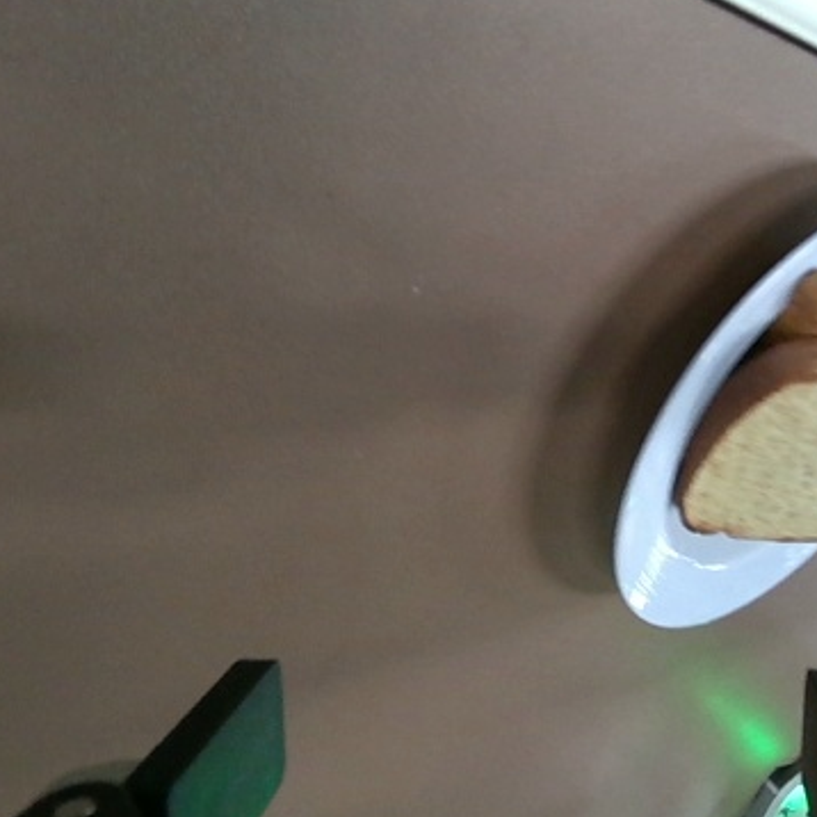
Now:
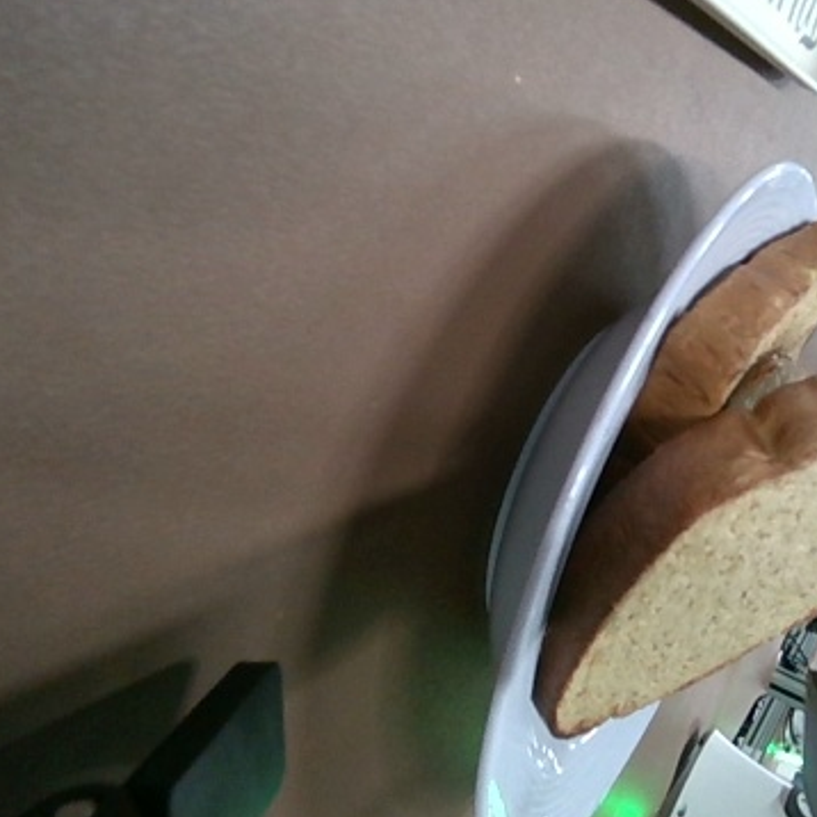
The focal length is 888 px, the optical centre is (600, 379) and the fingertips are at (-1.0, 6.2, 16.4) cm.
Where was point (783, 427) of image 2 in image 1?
out of view
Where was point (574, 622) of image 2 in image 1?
[703, 436]
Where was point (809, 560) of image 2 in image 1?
out of view
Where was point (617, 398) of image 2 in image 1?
[750, 303]
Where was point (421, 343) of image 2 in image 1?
[655, 247]
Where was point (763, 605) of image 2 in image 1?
out of view
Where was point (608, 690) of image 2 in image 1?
[723, 504]
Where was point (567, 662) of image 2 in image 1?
[694, 463]
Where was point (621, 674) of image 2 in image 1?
[733, 495]
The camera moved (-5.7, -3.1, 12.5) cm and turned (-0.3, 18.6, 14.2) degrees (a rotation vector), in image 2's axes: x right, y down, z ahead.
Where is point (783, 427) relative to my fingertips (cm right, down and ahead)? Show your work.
In image 1: out of view, so can't triangulate
Depth ≈ 19.9 cm
Right of the camera = (x − centre x) × depth ÷ focal length = (783 − 600) × 19.9 ÷ 888 = 4.1 cm
Down from the camera = (y − centre y) × depth ÷ focal length = (427 − 379) × 19.9 ÷ 888 = 1.1 cm
Offset = (right, down, depth) − fingertips = (4.1, 1.1, 19.9) − (-1.0, 6.2, 16.4) = (5.1, -5.1, 3.5) cm
Between the fingers? no
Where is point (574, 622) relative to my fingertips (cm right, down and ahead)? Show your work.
In image 1: (703, 436)
Lens distortion: small
With the camera's turn undone = (703, 436) rotated by (0.3, -18.6, -14.2) degrees = (425, 441)
Disparity in y = 441 − 622 = -181 px
Pixels from centre = 441 − 379 = 62 px
Depth = (focal length × move down − pixels from centre × move ahead) ÷ disparity = (888 × (-3.1) − 62 × 12.5) ÷ (-181) = (-2752.8 − 775) ÷ (-181) = -3527.8 ÷ (-181) = 19.5 cm
Right of the camera = (x − centre x) × depth ÷ focal length = (574 − 600) × 19.5 ÷ 888 = -0.6 cm
Down from the camera = (y − centre y) × depth ÷ focal length = (622 − 379) × 19.5 ÷ 888 = 5.3 cm
Offset = (right, down, depth) − fingertips = (-0.6, 5.3, 19.5) − (-1.0, 6.2, 16.4) = (0.4, -0.9, 3.1) cm
Between the fingers? no
